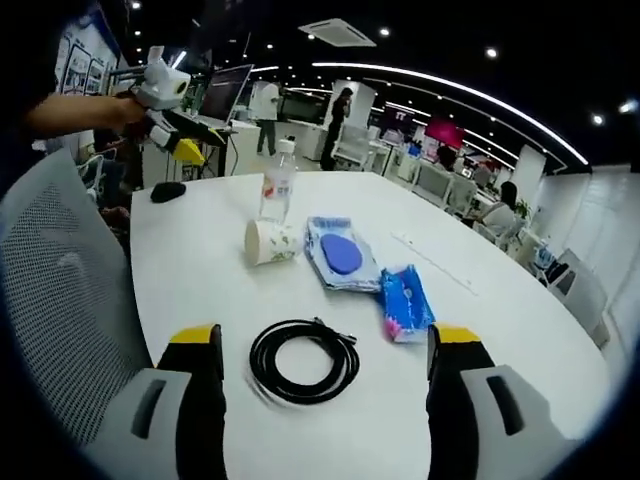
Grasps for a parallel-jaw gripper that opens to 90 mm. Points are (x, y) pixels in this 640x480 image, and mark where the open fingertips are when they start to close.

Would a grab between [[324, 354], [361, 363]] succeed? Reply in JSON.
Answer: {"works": true}

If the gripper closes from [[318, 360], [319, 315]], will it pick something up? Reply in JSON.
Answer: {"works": true}

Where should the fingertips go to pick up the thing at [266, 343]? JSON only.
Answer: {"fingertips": [[318, 363], [364, 372]]}

